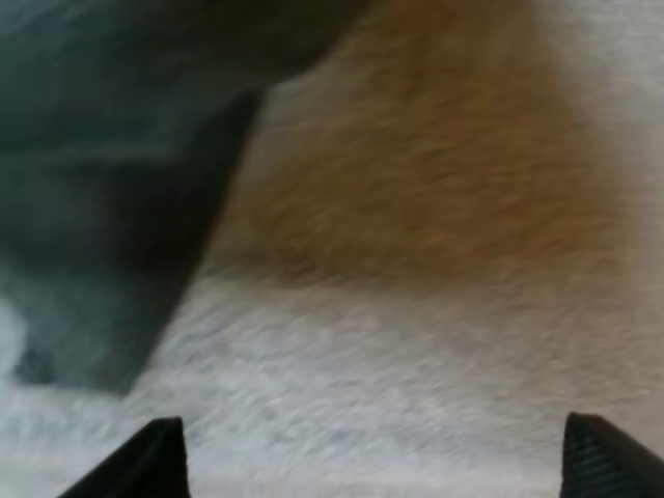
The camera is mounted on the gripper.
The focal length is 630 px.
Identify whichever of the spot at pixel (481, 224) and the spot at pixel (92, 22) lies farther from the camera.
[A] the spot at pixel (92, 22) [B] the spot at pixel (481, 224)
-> B
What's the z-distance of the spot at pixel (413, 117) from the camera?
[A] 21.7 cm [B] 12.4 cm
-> A
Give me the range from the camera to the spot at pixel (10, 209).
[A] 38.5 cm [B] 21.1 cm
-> B
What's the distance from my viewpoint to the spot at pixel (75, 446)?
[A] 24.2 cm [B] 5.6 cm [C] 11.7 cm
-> A
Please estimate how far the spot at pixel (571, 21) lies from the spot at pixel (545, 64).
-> 1.6 cm
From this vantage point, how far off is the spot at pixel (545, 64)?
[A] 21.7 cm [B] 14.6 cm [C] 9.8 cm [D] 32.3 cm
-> A
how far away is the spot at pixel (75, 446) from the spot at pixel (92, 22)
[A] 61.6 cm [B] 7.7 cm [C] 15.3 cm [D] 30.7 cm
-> C
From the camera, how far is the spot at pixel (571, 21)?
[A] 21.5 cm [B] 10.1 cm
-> A
